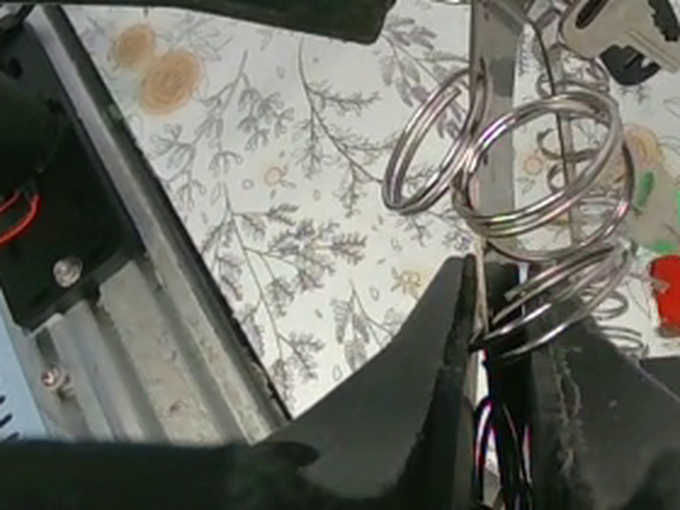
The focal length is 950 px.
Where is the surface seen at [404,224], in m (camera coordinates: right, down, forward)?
(0.029, -0.014, 0.424)

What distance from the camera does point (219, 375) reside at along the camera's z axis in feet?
1.441

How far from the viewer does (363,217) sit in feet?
1.429

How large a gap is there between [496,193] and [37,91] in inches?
18.15

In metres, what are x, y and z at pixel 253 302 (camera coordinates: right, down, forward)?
(-0.037, 0.020, 0.445)

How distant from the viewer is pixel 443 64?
44.6 centimetres

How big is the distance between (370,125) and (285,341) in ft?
0.351

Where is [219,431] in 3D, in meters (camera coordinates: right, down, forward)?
(-0.049, 0.074, 0.429)

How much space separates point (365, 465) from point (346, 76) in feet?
1.340

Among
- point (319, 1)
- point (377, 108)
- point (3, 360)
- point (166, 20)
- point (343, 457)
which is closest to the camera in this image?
point (343, 457)

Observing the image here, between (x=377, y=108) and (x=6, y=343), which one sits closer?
(x=377, y=108)

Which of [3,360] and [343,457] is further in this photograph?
[3,360]

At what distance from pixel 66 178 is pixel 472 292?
0.412 meters

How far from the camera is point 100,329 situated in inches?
18.89

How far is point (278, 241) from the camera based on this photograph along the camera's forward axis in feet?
1.480

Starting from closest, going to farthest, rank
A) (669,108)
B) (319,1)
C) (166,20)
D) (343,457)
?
1. (343,457)
2. (319,1)
3. (669,108)
4. (166,20)

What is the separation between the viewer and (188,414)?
439mm

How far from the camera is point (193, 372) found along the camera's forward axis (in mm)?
446

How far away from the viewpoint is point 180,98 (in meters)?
0.512

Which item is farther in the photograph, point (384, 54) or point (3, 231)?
point (3, 231)

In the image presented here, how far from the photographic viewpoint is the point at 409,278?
0.414 m

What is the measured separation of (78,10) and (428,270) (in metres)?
0.291

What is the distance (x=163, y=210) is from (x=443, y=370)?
408mm
